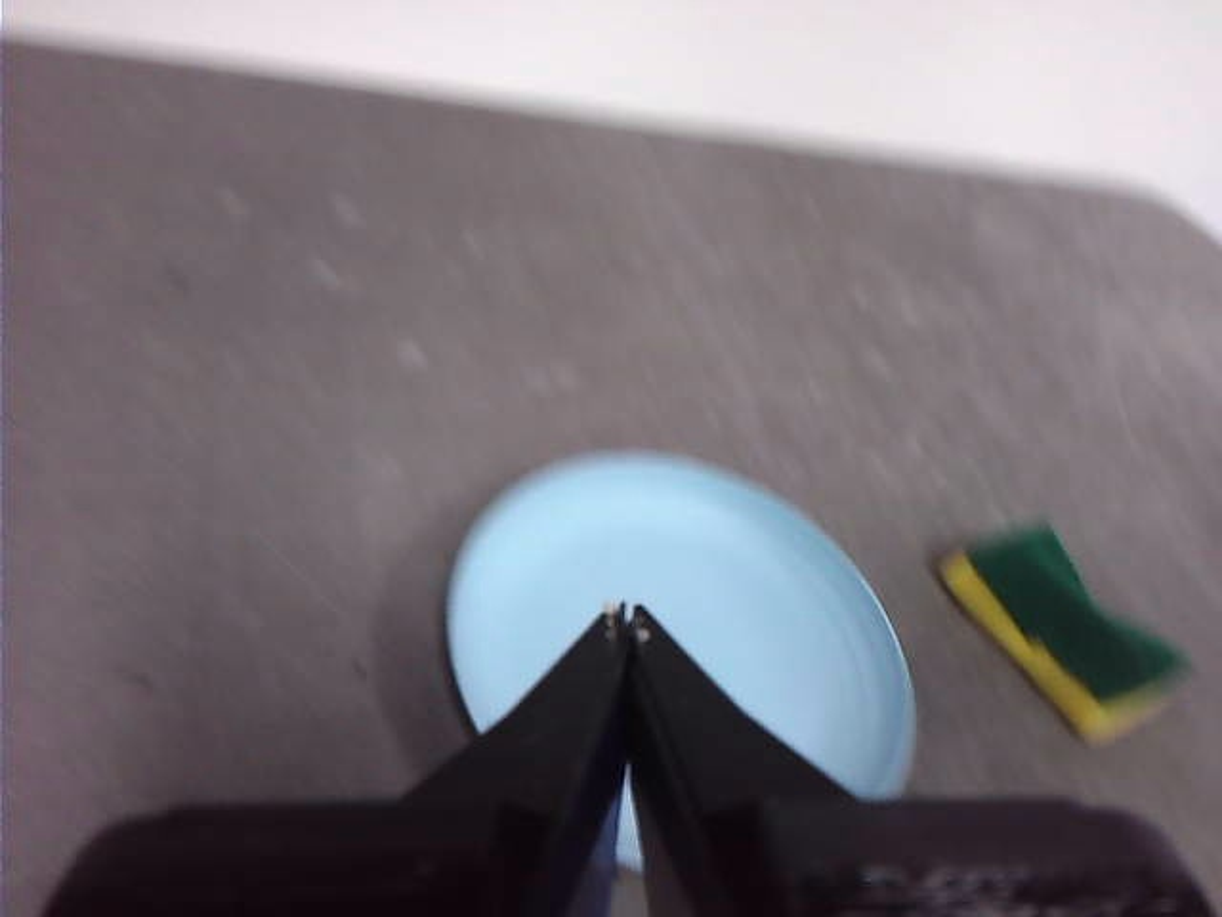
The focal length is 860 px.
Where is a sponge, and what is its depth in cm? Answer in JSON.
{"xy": [1062, 631], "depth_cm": 43.3}
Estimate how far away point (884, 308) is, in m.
0.664
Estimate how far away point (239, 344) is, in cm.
44.3
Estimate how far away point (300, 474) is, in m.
0.397
